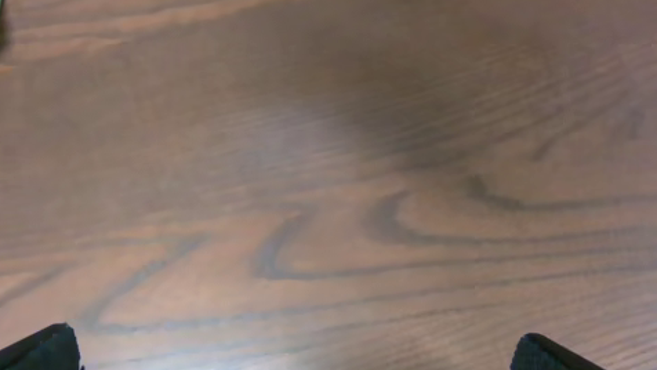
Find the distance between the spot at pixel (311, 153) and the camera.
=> Around 13.8 inches.
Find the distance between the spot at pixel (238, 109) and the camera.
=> Around 14.1 inches.
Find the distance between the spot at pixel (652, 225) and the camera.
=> Around 13.5 inches.
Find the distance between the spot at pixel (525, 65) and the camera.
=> Around 14.6 inches.
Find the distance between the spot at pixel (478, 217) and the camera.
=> Around 13.5 inches.
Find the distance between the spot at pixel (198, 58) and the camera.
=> Around 14.4 inches.
